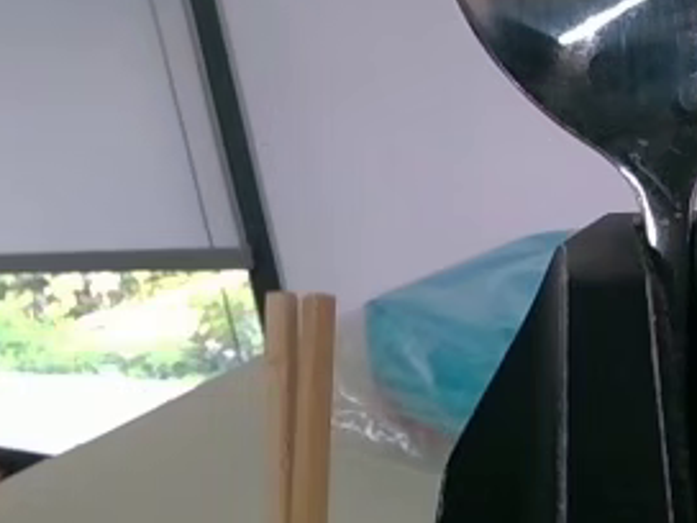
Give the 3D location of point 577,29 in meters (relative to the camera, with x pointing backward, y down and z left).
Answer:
(-0.100, -0.024, -0.023)

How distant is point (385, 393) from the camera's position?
63.2cm

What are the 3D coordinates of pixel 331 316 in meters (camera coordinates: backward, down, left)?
(-0.262, 0.014, 0.003)

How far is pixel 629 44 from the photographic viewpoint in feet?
0.328

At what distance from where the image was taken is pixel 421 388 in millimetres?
582

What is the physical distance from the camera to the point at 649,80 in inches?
3.93

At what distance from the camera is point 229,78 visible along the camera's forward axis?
1186mm

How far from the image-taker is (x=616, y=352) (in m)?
0.072

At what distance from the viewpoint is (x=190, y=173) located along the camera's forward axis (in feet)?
4.147

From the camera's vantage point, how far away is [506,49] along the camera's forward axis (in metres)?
0.102

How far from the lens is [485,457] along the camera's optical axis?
6.8cm
